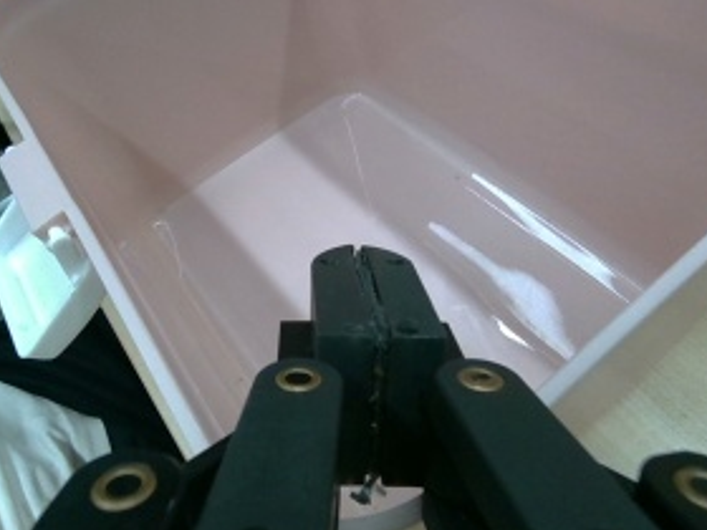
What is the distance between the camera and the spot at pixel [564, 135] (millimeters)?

About 226 millimeters from the camera.

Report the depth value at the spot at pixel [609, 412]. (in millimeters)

Close to 201 millimeters.

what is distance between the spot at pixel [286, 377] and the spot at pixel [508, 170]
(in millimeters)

My estimate is 218 millimeters.

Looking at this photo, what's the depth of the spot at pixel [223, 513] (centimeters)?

Looks like 5.1 centimeters.

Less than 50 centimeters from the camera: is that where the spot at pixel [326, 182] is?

yes

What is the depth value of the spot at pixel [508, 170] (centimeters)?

Estimated at 26.6 centimeters.

